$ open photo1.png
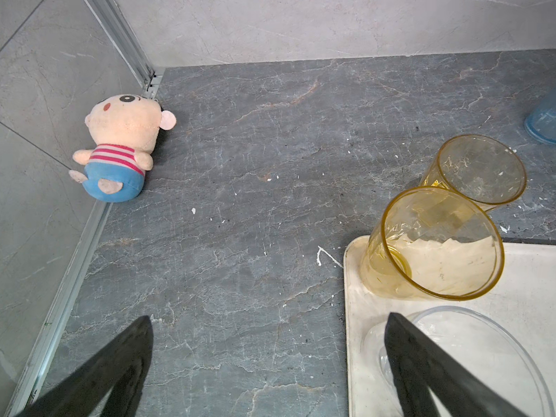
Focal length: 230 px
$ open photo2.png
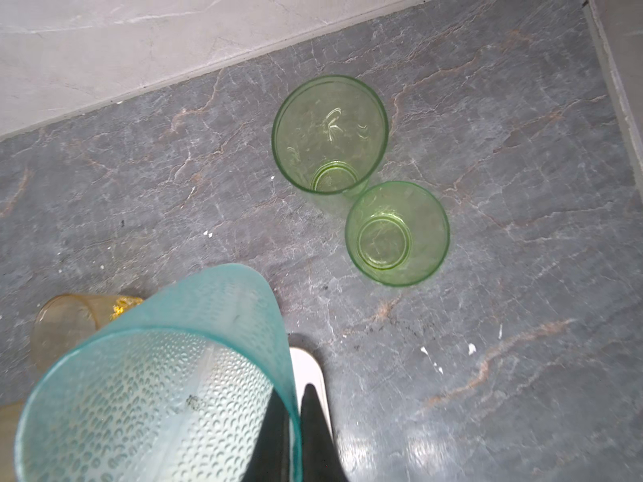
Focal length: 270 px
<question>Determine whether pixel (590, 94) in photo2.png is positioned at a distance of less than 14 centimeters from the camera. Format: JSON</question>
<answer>{"result": false}</answer>
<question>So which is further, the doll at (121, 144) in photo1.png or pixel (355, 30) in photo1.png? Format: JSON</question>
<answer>{"result": "pixel (355, 30) in photo1.png"}</answer>
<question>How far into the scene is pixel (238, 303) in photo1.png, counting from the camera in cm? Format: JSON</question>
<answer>{"result_cm": 31.3}</answer>
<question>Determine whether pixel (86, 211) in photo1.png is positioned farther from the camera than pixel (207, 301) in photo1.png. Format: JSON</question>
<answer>{"result": true}</answer>
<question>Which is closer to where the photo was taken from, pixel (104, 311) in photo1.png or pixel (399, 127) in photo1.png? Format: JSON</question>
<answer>{"result": "pixel (104, 311) in photo1.png"}</answer>
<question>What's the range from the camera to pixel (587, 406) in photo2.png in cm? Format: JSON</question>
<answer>{"result_cm": 29.0}</answer>
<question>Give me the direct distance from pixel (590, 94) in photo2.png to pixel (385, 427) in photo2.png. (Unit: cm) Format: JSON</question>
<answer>{"result_cm": 39.9}</answer>
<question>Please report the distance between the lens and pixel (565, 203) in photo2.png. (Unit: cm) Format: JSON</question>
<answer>{"result_cm": 30.9}</answer>
